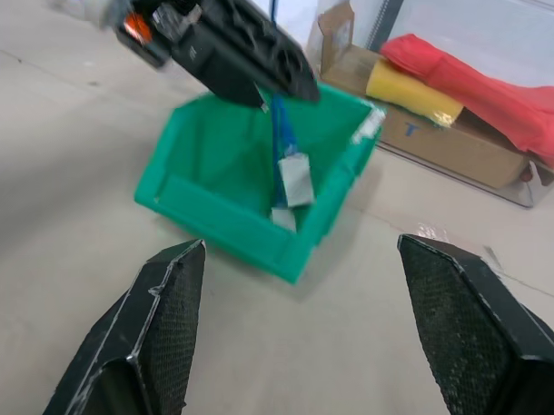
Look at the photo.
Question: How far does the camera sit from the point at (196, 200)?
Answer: approximately 230 millimeters

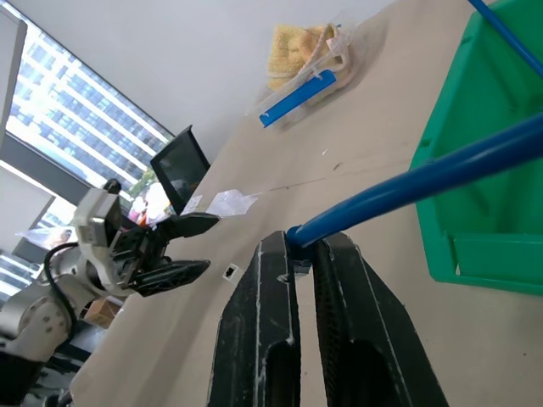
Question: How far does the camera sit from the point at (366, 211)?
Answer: approximately 67 millimeters

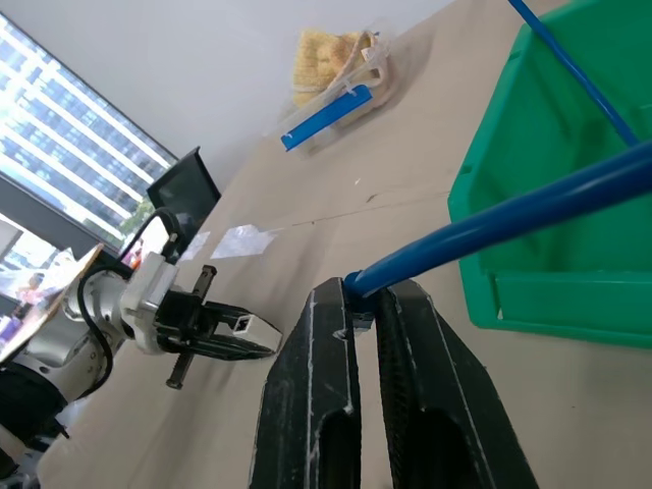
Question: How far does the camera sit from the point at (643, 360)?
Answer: approximately 158 millimeters

